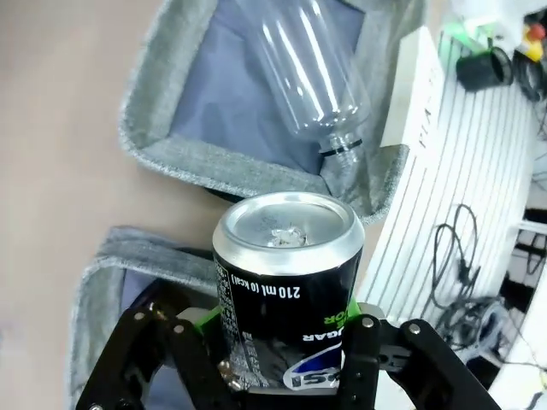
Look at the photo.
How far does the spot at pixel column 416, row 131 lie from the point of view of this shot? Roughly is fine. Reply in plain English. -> 232 mm from the camera.
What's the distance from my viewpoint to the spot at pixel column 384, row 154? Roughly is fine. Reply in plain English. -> About 233 mm from the camera.
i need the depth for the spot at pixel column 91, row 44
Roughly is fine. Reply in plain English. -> Roughly 263 mm from the viewpoint.
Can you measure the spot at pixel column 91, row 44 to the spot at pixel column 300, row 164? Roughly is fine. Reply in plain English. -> They're about 262 mm apart.
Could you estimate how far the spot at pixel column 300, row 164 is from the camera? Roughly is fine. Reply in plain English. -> Somewhere near 294 mm.
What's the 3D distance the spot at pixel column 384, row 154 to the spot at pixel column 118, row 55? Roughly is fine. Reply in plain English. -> Around 281 mm, point to point.
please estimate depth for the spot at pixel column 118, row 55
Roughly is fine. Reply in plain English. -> I'd estimate 274 mm.
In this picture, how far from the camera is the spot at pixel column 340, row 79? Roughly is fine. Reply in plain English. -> Estimated at 273 mm.
